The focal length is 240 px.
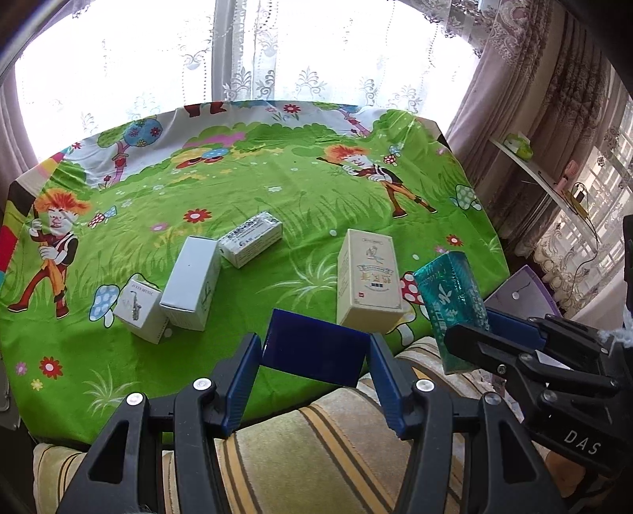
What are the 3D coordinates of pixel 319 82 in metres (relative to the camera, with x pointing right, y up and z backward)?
(0.022, 0.563, -0.553)

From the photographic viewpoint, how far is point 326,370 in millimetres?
109

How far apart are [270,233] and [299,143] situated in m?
0.320

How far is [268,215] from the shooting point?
0.287m

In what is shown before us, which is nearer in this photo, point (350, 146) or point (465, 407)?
point (465, 407)

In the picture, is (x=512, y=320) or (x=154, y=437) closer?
(x=154, y=437)

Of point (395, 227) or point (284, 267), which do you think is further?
point (395, 227)

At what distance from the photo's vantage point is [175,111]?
423 millimetres

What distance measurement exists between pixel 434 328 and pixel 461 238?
0.315 meters

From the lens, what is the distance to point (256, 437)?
0.142 m

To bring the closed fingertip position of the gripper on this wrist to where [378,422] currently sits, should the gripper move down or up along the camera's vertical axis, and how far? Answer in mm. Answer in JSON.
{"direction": "down", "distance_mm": 64}

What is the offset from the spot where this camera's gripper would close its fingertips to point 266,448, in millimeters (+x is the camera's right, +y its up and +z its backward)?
(-31, -82, 0)

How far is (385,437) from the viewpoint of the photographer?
0.410 feet

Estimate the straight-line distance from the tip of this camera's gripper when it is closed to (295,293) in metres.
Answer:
0.129

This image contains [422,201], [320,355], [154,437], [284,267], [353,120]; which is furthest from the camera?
[353,120]

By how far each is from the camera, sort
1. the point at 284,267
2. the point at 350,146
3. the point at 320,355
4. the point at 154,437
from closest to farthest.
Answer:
the point at 154,437
the point at 320,355
the point at 284,267
the point at 350,146

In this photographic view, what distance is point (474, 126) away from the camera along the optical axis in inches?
26.95

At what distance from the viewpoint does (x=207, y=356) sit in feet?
0.667

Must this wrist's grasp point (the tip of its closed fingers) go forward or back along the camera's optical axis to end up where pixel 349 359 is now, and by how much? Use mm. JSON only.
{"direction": "back", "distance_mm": 20}

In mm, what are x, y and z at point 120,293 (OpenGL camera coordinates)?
(-224, -23, -220)

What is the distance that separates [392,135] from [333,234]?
0.380 m

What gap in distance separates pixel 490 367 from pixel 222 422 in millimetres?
114

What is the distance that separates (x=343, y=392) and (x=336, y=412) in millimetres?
24

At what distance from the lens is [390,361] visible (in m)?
0.092

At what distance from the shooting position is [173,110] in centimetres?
42.3

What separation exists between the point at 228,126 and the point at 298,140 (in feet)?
0.582

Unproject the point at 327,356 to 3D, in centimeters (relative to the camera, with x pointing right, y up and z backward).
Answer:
(0.7, -3.9, -11.0)
